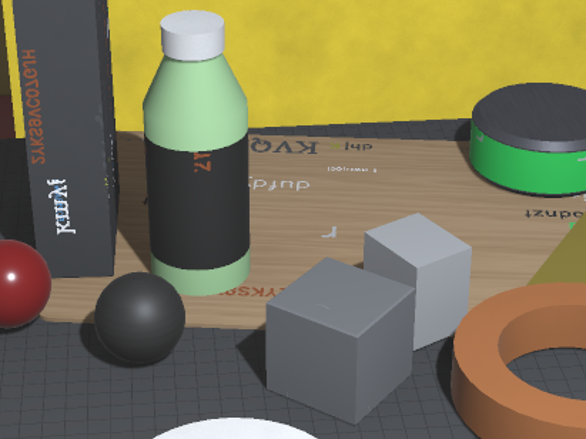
Operator: Depth estimate for the bottle @ 197,160, please. Give it in inches. Use a full sentence.
Robot: From the lens, the bottle @ 197,160 is about 29.4 inches away.
Operator: What's the straight distance from the bottle @ 197,160 over to the box @ 66,93? Give it in inches. Use a full sentence.
Robot: From the bottle @ 197,160 to the box @ 66,93 it is 2.8 inches.
Operator: How far do you reckon the block @ 340,339 is from the ball @ 140,317? Give it in inches. Use a full sentence.
Robot: The Euclidean distance from the block @ 340,339 to the ball @ 140,317 measures 3.8 inches.
